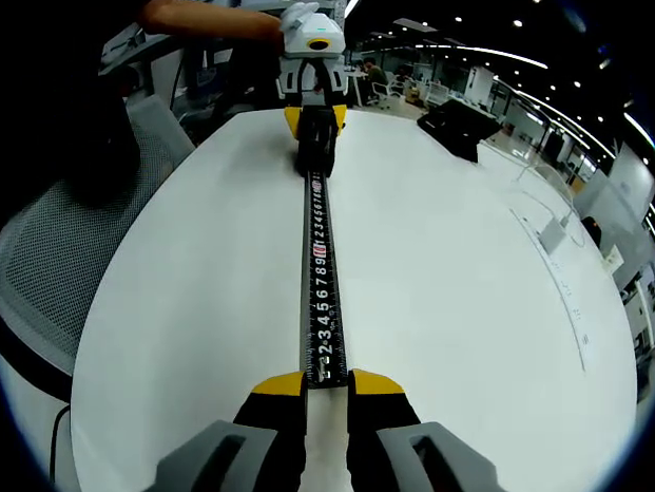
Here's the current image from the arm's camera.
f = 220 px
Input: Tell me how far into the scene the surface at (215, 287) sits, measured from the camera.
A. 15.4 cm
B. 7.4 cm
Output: A
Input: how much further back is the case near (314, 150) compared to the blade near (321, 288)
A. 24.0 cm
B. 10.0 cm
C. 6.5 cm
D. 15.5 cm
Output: B
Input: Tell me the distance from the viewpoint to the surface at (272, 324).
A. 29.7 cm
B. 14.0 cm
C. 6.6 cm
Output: B
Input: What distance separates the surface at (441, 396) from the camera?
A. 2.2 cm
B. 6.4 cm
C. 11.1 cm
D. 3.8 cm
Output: C
